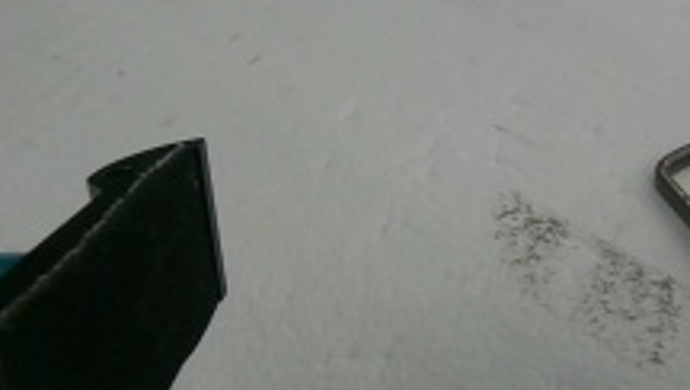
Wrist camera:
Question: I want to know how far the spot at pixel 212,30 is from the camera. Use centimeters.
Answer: 24.0 cm

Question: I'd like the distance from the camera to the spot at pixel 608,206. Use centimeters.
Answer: 16.6 cm

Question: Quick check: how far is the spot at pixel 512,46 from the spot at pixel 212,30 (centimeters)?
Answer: 10.1 cm

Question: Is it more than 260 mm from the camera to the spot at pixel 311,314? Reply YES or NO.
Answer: NO

